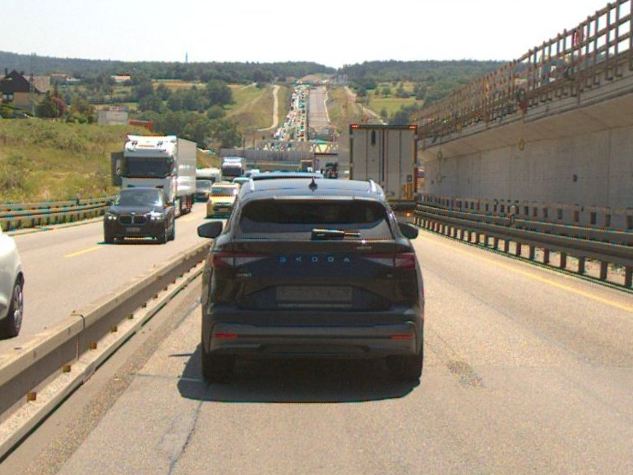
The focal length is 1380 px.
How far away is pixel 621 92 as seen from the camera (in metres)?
36.0

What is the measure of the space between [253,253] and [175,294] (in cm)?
995

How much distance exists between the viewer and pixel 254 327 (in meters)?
10.4

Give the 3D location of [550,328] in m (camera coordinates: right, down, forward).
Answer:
(2.67, 0.99, 15.79)

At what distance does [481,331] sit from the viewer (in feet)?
50.6

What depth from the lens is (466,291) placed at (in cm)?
2182

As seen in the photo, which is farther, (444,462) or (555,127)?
(555,127)

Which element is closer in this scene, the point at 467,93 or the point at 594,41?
the point at 594,41

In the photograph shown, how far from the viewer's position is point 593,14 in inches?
1519

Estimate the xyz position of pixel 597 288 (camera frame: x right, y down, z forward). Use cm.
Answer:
(458, 80, 2252)

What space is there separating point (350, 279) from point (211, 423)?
1.69m

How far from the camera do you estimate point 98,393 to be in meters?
10.5

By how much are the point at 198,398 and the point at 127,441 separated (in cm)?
163

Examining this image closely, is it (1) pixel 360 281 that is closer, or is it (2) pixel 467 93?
(1) pixel 360 281

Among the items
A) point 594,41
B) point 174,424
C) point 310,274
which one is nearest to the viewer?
point 174,424

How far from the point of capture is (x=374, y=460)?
7999mm

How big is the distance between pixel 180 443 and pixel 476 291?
44.9 feet

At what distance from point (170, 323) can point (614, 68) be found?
73.3ft

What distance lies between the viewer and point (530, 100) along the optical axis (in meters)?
48.6

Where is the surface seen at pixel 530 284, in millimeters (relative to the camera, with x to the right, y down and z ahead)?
(3664, 760, 23619)

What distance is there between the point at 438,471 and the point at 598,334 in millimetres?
7941

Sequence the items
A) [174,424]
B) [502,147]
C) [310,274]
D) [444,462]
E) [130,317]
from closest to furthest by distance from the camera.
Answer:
[444,462], [174,424], [310,274], [130,317], [502,147]

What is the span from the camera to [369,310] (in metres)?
10.4
